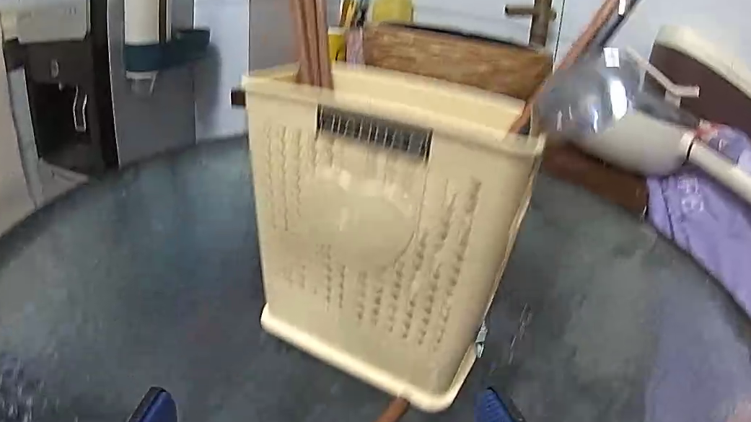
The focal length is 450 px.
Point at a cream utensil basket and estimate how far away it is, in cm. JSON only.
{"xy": [394, 186], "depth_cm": 18.1}
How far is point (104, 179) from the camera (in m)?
0.470
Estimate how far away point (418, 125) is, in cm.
16.1
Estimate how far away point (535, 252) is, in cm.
38.3
